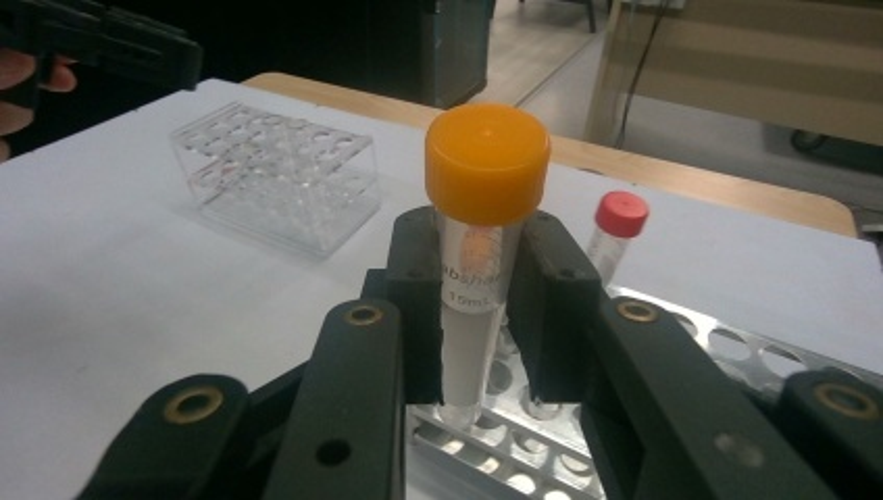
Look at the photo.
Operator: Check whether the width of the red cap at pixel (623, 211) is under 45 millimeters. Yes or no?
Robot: yes
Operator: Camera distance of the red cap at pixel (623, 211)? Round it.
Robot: 8 inches or so.
